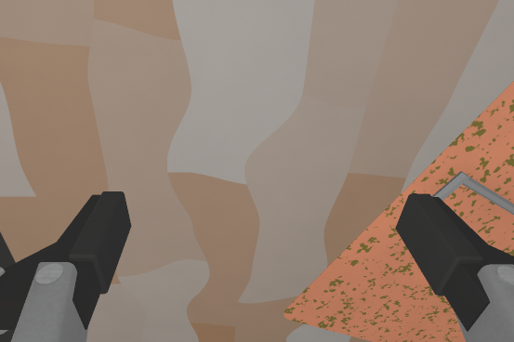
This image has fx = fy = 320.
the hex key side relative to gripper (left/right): right
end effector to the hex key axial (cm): 10
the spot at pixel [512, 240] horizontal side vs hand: right
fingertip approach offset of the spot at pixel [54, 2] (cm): 9
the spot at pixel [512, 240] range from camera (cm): 24
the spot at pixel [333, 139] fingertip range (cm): 12
